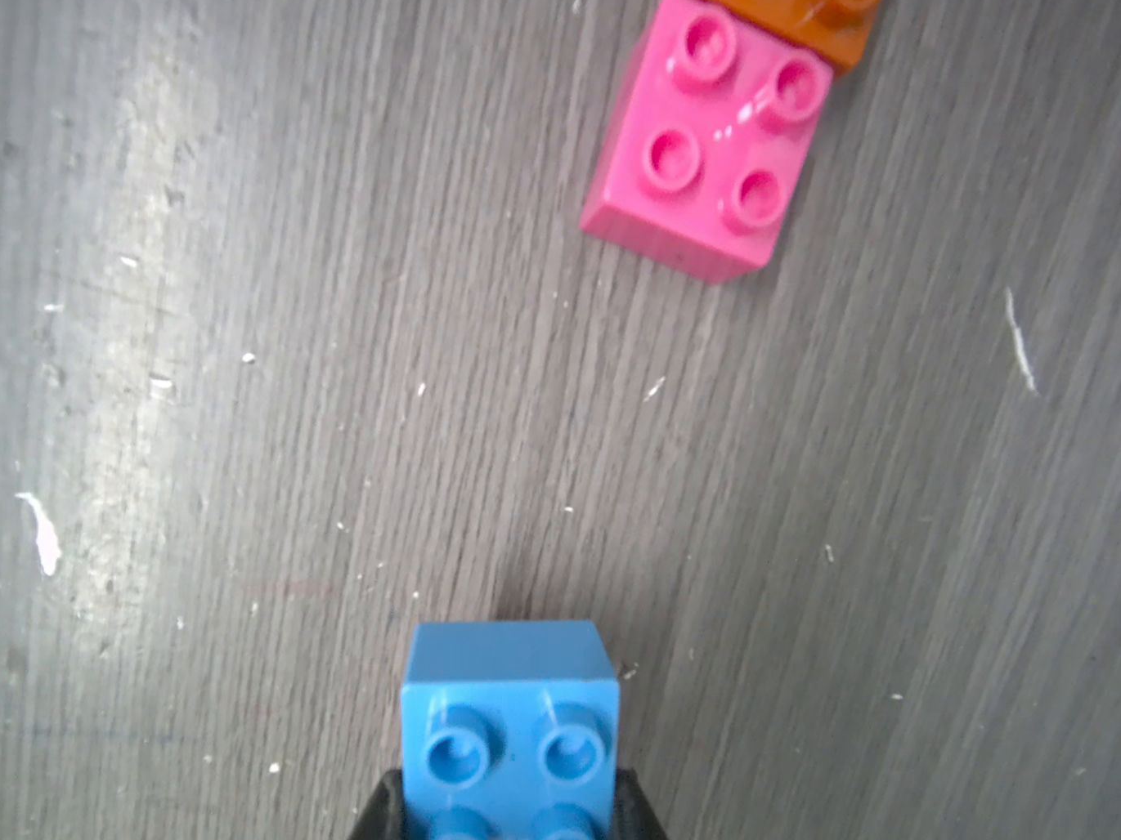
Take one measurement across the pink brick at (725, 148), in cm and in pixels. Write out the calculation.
Real size ≈ 3.3 cm
Edges: (615, 109), (799, 174)
Apparent size = √((799 - 615)² + (174 - 109)²) = 195 px
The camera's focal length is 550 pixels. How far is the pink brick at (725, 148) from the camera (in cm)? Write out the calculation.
Depth = focal length × real size / apparent size = 550 × 3.3 / 195 = 9.3 cm
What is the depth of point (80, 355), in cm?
10.5
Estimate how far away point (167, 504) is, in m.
0.111
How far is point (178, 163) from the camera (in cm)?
10.1
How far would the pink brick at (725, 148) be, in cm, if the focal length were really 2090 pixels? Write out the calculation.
Depth = focal length × real size / apparent size = 2090 × 3.3 / 195 = 35.4 cm
